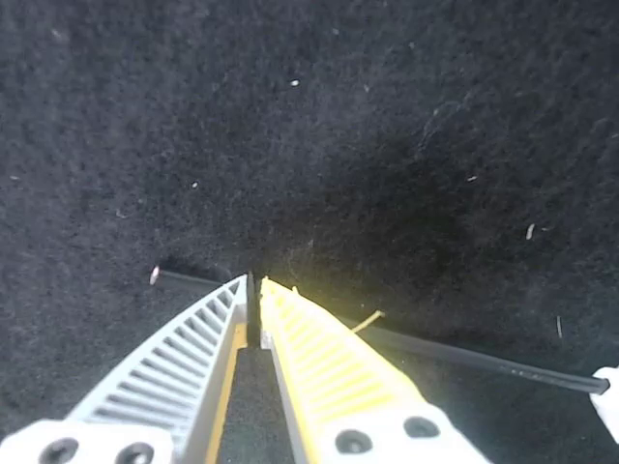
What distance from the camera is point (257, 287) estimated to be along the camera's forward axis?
113 millimetres

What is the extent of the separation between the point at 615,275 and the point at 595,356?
0.027m

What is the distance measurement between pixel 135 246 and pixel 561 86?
0.337ft

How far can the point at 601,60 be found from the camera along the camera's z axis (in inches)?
3.64

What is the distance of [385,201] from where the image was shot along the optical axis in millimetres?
104

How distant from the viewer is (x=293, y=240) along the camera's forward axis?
0.354 feet

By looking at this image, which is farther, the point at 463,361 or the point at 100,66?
the point at 463,361

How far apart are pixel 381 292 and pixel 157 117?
0.069m

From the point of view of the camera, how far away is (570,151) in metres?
0.100

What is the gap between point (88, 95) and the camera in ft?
0.303

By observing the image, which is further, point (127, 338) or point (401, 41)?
point (127, 338)

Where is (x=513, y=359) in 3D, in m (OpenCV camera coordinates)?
(0.061, 0.038, 0.125)

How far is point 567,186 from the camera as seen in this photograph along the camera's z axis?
0.340 ft

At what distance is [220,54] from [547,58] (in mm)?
68

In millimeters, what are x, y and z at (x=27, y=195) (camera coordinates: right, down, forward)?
(-62, -7, 102)

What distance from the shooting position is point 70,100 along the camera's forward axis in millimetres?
93

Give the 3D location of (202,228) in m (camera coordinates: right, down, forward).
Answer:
(-0.023, 0.001, 0.106)

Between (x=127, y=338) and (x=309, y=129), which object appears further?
(x=127, y=338)

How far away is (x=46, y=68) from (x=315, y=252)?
0.071m

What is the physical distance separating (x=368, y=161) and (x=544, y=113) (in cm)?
3.9

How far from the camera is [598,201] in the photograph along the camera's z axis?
106 mm
